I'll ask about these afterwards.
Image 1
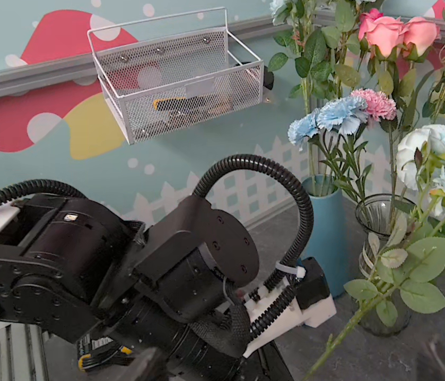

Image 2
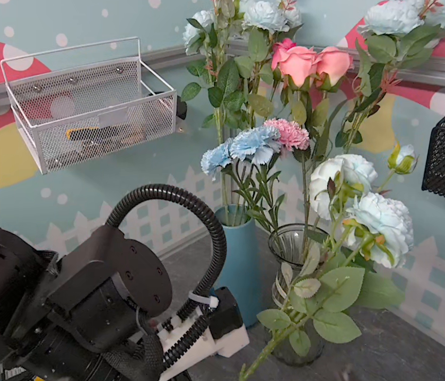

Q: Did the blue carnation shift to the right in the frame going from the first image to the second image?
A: no
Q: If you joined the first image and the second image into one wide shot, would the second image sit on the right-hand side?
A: yes
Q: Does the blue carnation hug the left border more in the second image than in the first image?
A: yes
